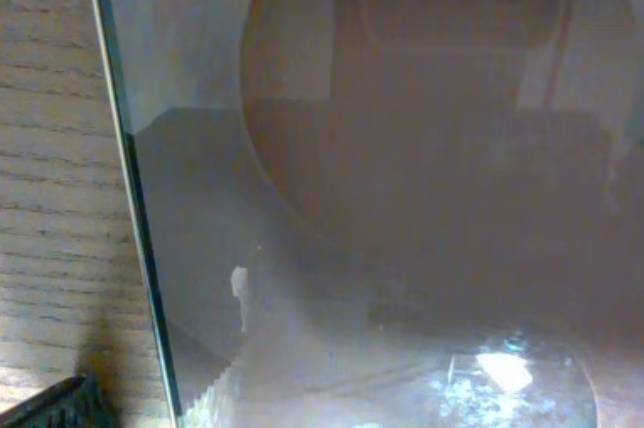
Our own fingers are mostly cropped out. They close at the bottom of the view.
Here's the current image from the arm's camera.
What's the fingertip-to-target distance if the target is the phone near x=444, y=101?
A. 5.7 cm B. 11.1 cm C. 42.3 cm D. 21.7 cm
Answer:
A. 5.7 cm
